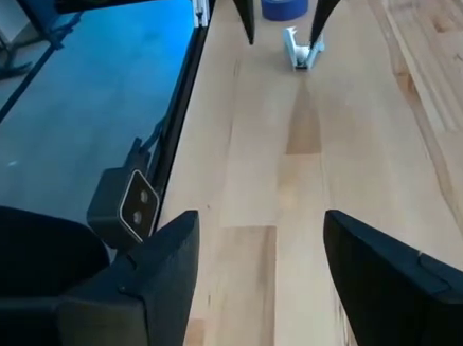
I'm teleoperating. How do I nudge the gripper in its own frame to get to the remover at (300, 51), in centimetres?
6.0 cm to the right / 4.0 cm up / 29.5 cm forward
